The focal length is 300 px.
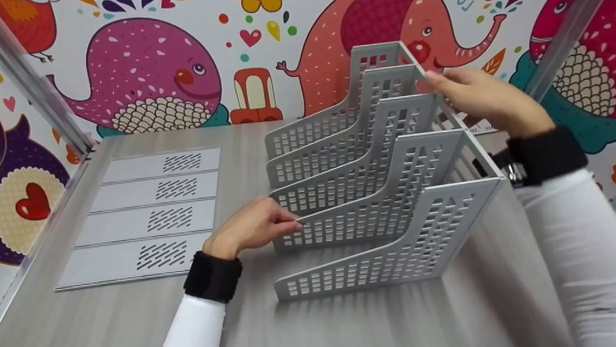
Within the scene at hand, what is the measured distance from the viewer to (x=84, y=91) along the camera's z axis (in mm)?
711

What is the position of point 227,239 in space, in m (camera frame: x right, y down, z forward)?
(-0.111, 0.089, 0.414)

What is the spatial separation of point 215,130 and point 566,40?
33.82 inches

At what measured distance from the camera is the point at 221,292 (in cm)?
40.4

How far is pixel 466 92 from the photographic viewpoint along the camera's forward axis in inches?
14.93

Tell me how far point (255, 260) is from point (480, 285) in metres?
0.382

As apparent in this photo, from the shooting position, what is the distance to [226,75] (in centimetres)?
71.1

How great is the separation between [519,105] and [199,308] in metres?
0.453

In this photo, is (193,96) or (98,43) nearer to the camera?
(98,43)

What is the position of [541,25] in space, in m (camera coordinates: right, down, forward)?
(0.528, -0.334, 0.689)

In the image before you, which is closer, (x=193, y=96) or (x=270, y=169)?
(x=270, y=169)

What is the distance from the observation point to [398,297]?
1.629ft

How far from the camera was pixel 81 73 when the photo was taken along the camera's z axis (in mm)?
676

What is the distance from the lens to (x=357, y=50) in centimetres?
53.9

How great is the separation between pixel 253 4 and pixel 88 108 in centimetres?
48.8

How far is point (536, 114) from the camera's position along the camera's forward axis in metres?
0.337

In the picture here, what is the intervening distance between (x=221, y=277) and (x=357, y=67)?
42.8 centimetres

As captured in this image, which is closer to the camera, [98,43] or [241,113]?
[98,43]

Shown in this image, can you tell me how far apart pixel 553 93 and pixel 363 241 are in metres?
0.644

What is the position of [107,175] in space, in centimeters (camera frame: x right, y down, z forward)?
(-46.9, 0.5, 70.4)

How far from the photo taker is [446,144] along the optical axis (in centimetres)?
39.5
